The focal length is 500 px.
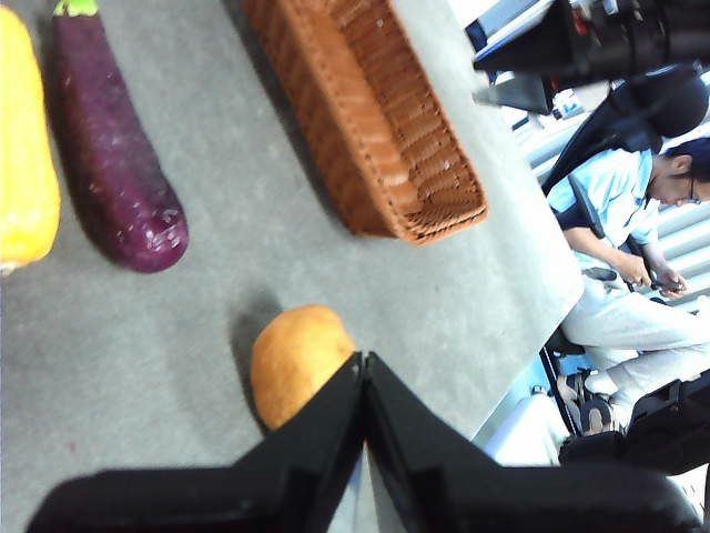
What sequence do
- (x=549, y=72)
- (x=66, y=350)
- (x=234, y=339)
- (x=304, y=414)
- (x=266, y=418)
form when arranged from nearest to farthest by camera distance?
(x=304, y=414) → (x=66, y=350) → (x=266, y=418) → (x=234, y=339) → (x=549, y=72)

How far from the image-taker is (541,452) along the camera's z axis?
0.53 meters

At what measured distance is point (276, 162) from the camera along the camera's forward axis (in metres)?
0.37

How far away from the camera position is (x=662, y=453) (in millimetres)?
544

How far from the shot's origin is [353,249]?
0.40 meters

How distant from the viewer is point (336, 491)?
8.9 centimetres

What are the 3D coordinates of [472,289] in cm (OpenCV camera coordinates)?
(11.5, 2.3, 53.4)

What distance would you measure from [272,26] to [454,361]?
31.2 cm

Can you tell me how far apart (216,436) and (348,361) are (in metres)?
0.16

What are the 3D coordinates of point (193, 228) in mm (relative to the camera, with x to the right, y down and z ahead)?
(-99, -23, 295)

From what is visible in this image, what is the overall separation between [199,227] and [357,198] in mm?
115

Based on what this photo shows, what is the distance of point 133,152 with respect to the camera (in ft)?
0.80

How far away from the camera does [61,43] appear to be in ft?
0.83

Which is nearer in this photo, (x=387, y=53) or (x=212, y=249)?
(x=212, y=249)

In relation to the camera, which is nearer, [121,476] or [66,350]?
[121,476]

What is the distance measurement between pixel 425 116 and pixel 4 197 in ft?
1.21

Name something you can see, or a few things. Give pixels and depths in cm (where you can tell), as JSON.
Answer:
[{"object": "basket", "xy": [377, 133], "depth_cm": 48.2}, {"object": "potato", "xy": [294, 355], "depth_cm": 25.7}, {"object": "eggplant", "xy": [112, 156], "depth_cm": 23.7}, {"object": "person", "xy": [632, 222]}]

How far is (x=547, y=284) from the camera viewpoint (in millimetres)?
719
